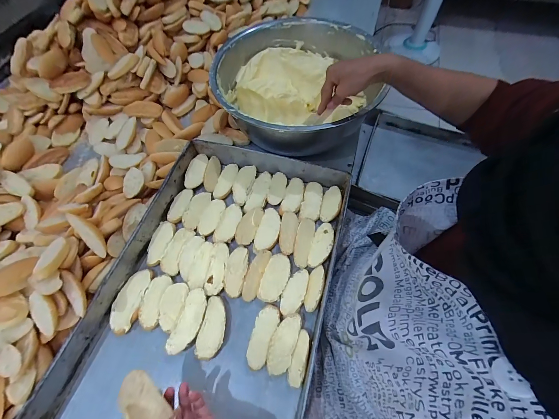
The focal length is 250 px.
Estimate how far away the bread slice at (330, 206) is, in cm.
51.0
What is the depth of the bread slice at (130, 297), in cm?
44.5
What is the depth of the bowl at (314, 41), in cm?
60.4
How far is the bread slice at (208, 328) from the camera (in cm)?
42.3
